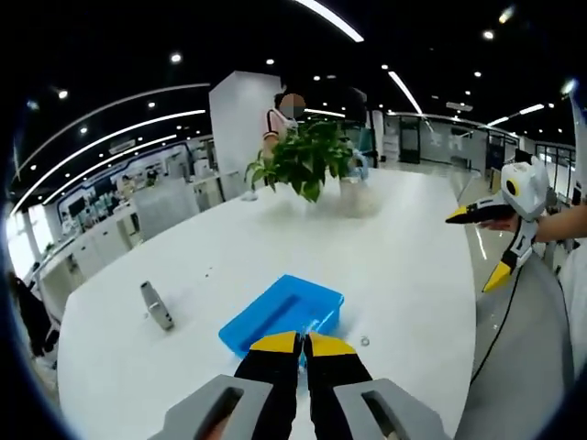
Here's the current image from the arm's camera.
Is the surface at column 155, row 193 further away from the camera than the surface at column 442, row 213? Return a boolean. true
Tell me the distance between the camera and the surface at column 414, row 140. Roughly is fine. 4.58 metres
In this image, is the surface at column 249, row 248 over 0.3 metres away from the camera? Return a boolean. true
Distance from the surface at column 160, row 135 to the surface at column 389, row 216? Roughly is fine. 5.46 metres
What depth would a depth sensor at the camera report for the surface at column 389, row 216? Roughly is fine. 0.65 metres
Say how far the surface at column 414, row 140 is from the surface at column 249, row 248. Roughly is fine. 6.10 metres
Of the surface at column 160, row 135 and the surface at column 378, row 355, which lies nearer to the camera? the surface at column 378, row 355
